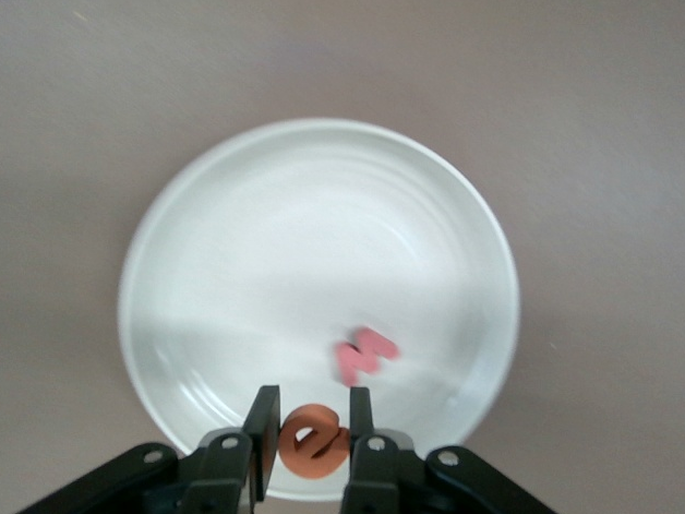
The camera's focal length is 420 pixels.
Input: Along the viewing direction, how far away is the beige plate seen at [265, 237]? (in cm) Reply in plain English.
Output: Relative to the camera, the beige plate seen at [265, 237] sits at a depth of 22.1 cm.
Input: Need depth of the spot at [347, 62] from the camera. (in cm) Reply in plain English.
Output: The distance from the camera to the spot at [347, 62] is 21.5 cm.
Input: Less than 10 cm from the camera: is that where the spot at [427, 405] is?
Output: nope
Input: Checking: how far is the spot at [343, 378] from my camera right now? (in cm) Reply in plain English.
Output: From the viewpoint of this photo, the spot at [343, 378] is 23.7 cm away.
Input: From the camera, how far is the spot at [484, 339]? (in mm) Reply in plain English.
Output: From the lens, the spot at [484, 339] is about 229 mm away.
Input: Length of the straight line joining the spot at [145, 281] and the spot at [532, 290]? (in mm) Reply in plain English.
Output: The segment joining the spot at [145, 281] and the spot at [532, 290] has a length of 211 mm.
